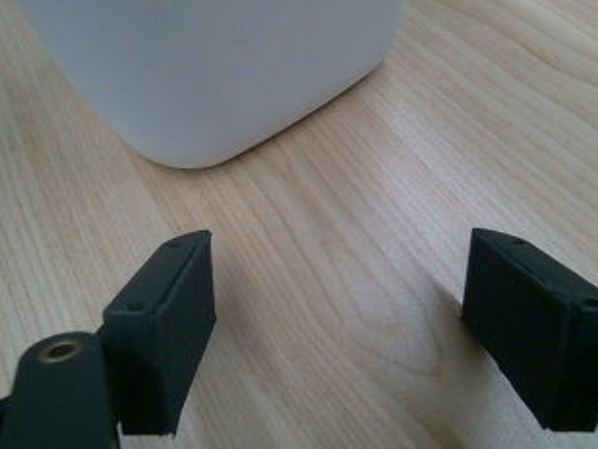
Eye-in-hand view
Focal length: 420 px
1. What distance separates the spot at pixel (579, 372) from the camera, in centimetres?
From where the picture was taken, the spot at pixel (579, 372) is about 6.3 centimetres away.
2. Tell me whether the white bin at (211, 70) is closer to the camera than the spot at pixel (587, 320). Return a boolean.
False
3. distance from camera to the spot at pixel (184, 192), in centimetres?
The camera sees the spot at pixel (184, 192) at a depth of 12.7 centimetres.
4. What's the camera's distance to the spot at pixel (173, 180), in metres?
The spot at pixel (173, 180) sits 0.129 metres from the camera.
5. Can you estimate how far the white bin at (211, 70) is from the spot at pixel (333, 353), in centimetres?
From the spot at pixel (333, 353) to the white bin at (211, 70) it is 7.3 centimetres.
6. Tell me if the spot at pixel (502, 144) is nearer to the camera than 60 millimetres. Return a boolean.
False
